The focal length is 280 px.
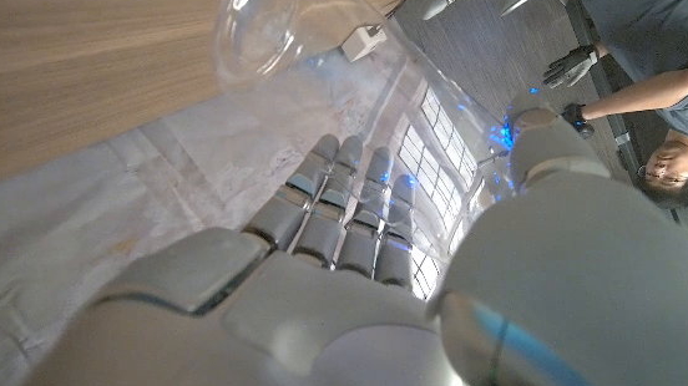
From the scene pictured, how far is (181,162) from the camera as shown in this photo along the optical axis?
422 millimetres

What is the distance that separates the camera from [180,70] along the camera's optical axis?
35.5 cm

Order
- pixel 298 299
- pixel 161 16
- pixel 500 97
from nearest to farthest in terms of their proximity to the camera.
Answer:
pixel 298 299 → pixel 161 16 → pixel 500 97

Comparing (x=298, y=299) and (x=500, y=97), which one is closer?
(x=298, y=299)

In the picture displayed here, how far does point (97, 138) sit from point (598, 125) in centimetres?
232.5

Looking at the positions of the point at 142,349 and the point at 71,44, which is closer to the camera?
the point at 142,349

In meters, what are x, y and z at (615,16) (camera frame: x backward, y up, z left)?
(-0.962, 0.609, -1.015)

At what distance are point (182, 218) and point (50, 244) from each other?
120mm

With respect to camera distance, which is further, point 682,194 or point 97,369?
point 682,194

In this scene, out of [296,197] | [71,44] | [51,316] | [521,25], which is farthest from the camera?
[521,25]

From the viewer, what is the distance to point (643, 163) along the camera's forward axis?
149.8 cm

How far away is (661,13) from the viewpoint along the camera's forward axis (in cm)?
83.5

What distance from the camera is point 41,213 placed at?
1.088 ft

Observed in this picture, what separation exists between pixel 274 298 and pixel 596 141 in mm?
2336

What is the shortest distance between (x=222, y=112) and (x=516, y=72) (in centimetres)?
186.1

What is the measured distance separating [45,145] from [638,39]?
1566mm

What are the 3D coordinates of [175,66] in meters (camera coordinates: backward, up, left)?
(-0.343, 0.132, 0.189)

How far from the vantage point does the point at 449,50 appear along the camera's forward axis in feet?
6.02

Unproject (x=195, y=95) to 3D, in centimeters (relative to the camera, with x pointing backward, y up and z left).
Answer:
(-43.2, 13.0, 21.2)

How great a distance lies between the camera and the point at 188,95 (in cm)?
42.1

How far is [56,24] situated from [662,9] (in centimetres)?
145.5

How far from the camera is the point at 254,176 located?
472 mm

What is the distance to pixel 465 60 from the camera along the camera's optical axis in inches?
71.29
